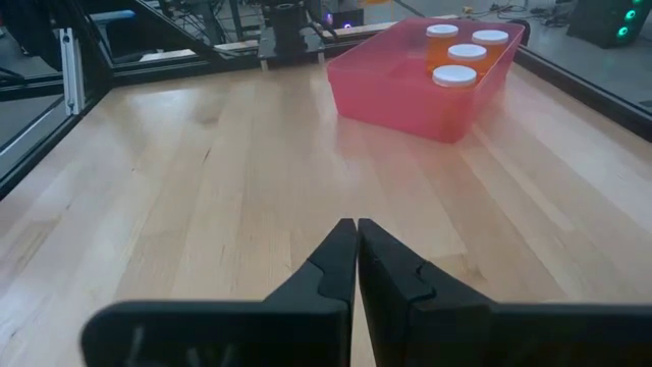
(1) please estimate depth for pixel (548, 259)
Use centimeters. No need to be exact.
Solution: 25 cm.
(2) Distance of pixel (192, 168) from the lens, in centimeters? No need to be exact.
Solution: 39 cm.
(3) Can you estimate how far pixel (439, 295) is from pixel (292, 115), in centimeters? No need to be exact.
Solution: 44 cm.
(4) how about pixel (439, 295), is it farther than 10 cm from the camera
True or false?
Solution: False.
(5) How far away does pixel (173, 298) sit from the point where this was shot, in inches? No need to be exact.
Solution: 10 in.
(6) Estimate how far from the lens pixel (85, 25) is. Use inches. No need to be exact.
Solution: 22 in.
